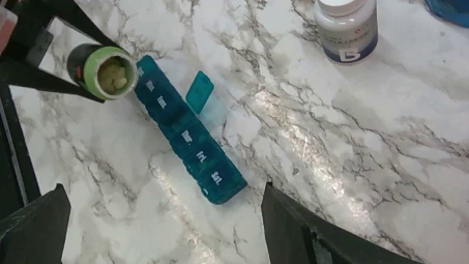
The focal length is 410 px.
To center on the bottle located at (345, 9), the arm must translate right.
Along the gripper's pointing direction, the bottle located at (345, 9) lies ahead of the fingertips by 21.0 cm.
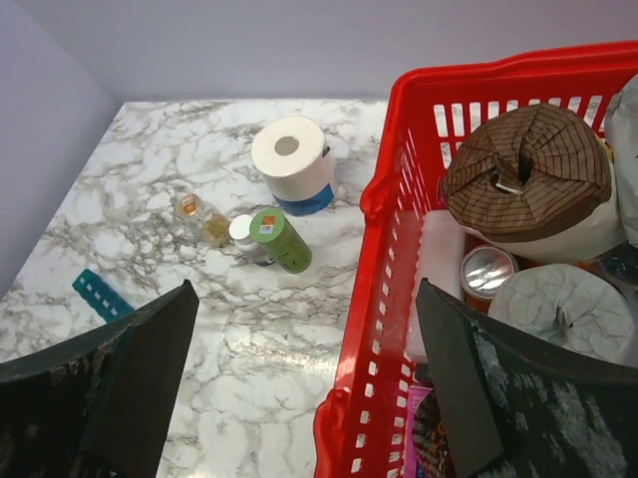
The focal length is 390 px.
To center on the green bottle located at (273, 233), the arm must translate left.
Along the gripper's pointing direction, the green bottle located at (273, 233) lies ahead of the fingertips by 24.2 cm.
